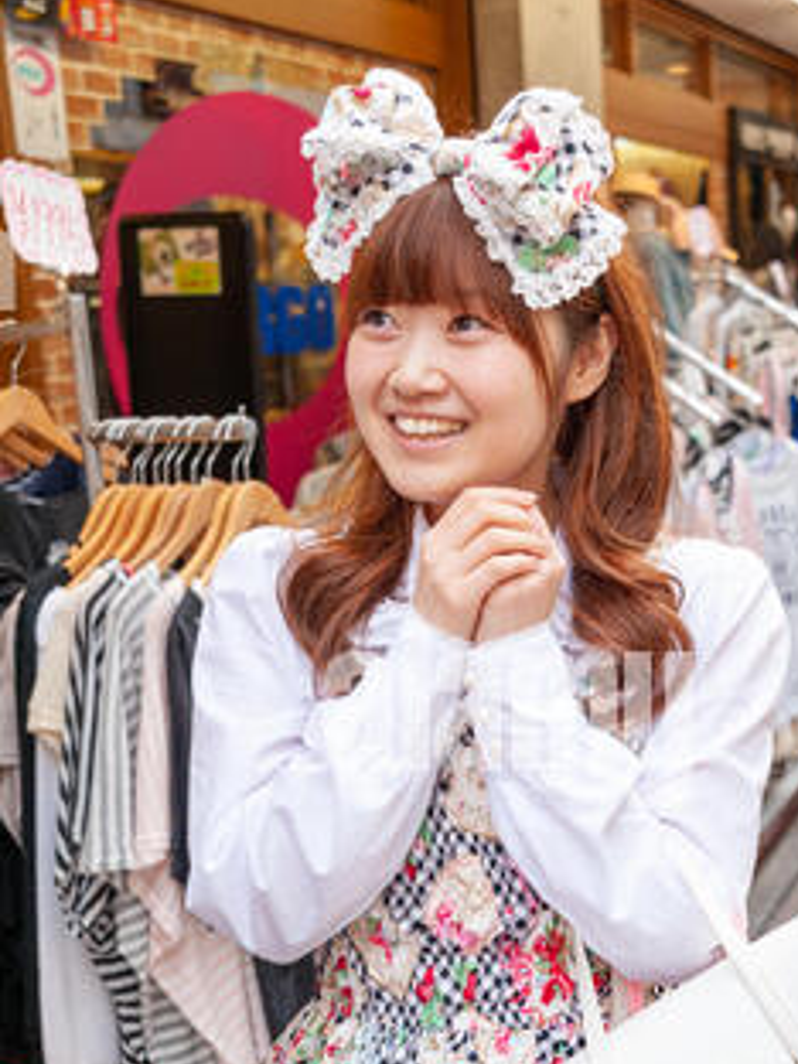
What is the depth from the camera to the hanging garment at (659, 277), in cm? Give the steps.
Edge pixels: (647, 232), (683, 335)
Physical span across the line of sight ≈ 40.4 cm
Span in the image = √((683 − 647)² + (335 − 232)²) = 109 px
Focal length ≈ 1660 px
Distance = focal length × physical span ÷ span in the image = 1660 × 40.4 ÷ 109 = 615.3 cm
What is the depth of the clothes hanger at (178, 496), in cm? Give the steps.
Edge pixels: (178, 418), (169, 570)
Physical span across the line of sight ≈ 25.0 cm
Span in the image = √((178 − 169)² + (570 − 418)²) = 152 px
Distance = focal length × physical span ÷ span in the image = 1660 × 25.0 ÷ 152 = 273.0 cm
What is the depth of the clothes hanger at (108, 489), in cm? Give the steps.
Edge pixels: (111, 418), (85, 578)
Physical span across the line of sight ≈ 27.3 cm
Span in the image = √((111 − 85)² + (578 − 418)²) = 162 px
Distance = focal length × physical span ÷ span in the image = 1660 × 27.3 ÷ 162 = 279.7 cm
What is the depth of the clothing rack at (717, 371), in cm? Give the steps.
Edge pixels: (663, 339), (762, 407)
Physical span across the line of sight ≈ 38.0 cm
Span in the image = √((762 − 663)² + (407 − 339)²) = 120 px
Distance = focal length × physical span ÷ span in the image = 1660 × 38.0 ÷ 120 = 525.7 cm
